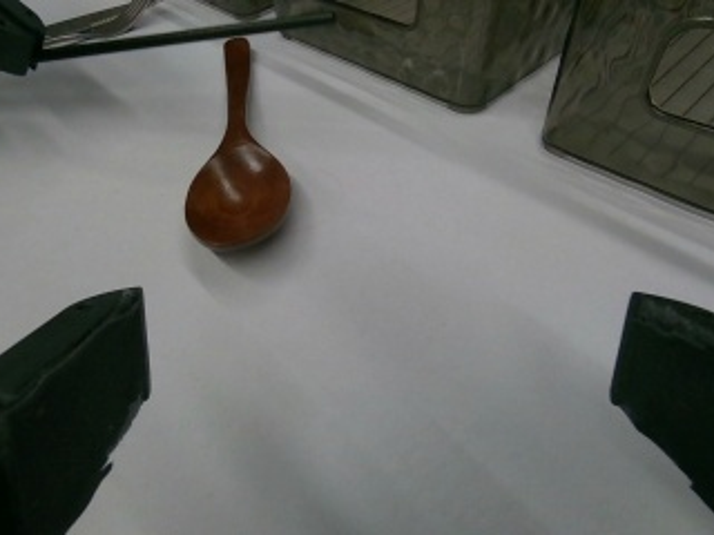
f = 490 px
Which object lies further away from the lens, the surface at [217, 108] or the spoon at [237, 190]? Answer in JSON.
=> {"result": "surface at [217, 108]"}
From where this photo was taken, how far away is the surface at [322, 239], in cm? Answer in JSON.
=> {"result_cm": 18.3}
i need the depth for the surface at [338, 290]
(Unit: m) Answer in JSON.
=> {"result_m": 0.167}
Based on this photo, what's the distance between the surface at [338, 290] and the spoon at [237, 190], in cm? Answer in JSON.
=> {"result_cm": 5.2}
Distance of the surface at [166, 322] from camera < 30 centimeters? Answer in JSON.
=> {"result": true}
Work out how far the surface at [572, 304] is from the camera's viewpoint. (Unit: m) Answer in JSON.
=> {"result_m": 0.158}
